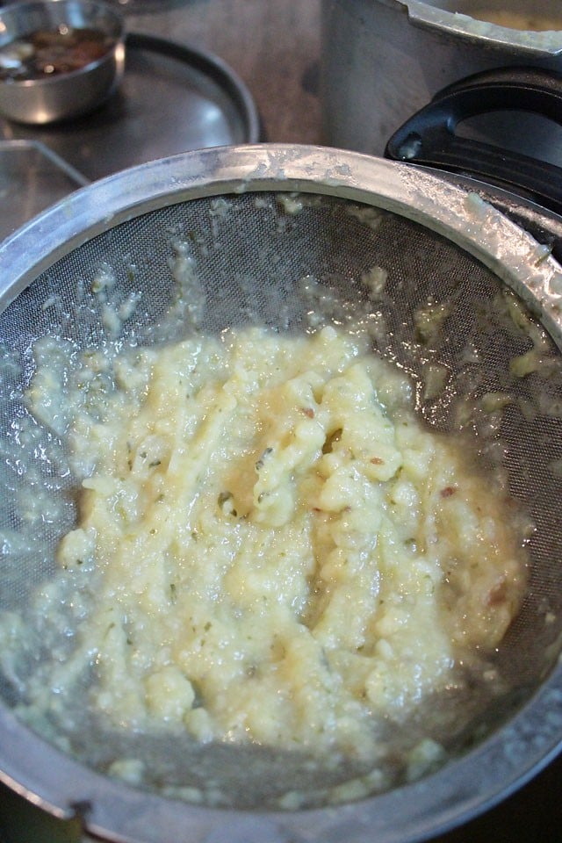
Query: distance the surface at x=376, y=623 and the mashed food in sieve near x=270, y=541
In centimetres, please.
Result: 3.9cm
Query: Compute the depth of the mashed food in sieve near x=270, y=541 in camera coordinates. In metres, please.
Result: 0.331m
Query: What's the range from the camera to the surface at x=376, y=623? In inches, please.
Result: 12.4in
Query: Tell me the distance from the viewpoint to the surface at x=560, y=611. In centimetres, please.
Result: 30.5cm
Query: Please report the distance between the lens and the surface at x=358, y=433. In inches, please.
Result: 13.4in
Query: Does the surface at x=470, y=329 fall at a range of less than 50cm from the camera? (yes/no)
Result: yes
